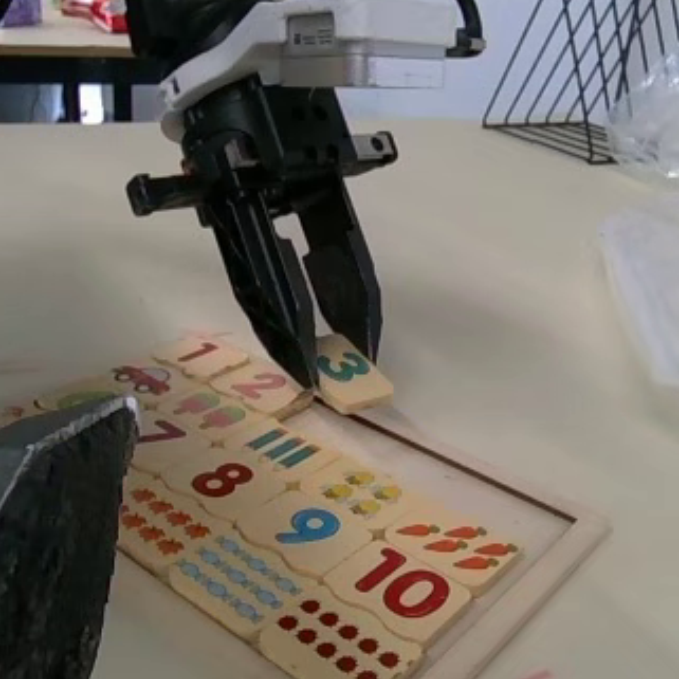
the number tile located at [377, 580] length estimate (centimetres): 3.5
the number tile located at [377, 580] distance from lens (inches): 9.3
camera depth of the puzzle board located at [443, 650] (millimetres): 218
